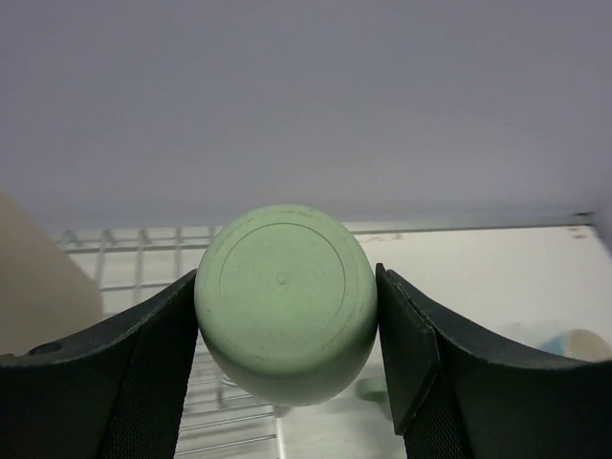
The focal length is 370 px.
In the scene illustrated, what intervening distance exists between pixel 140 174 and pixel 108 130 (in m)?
0.081

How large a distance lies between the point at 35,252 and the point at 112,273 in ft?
1.221

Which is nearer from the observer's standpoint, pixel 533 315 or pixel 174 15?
pixel 174 15

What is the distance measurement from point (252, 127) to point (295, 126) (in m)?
0.055

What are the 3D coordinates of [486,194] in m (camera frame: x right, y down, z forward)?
(0.325, -0.070, 0.691)

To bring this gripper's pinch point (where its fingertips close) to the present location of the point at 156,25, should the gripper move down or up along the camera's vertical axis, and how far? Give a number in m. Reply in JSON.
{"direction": "up", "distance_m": 0.220}

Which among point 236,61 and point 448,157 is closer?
point 236,61

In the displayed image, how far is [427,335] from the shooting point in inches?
3.45

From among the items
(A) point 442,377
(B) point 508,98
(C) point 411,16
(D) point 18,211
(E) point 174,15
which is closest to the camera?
(A) point 442,377

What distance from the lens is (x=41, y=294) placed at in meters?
0.198

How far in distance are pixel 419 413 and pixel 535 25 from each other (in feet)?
1.618

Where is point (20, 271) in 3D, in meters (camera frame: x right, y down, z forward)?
(-0.144, 0.019, 0.182)

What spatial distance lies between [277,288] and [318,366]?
26 mm

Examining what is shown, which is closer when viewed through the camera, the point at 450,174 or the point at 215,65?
the point at 215,65

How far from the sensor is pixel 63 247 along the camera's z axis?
54.5 centimetres

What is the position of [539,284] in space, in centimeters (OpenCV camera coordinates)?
(41.1, 9.4, 66.6)

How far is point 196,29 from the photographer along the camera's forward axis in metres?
0.359

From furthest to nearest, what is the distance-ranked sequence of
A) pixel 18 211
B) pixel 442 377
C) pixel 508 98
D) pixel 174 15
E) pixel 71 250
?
1. pixel 71 250
2. pixel 508 98
3. pixel 174 15
4. pixel 18 211
5. pixel 442 377

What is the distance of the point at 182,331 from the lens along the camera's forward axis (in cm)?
12.9

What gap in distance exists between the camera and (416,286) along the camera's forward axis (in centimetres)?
61.6

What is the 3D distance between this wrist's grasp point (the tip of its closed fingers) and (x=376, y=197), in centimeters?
51.6

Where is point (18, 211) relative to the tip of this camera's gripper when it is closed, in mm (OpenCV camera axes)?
(-141, -35, 39)

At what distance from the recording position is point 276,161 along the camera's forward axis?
0.529 metres

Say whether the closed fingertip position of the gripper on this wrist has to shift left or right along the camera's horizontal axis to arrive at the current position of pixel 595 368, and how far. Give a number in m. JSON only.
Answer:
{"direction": "right", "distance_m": 0.039}

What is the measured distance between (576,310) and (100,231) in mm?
808

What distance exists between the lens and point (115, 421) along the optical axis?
91mm

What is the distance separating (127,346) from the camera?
0.092 m
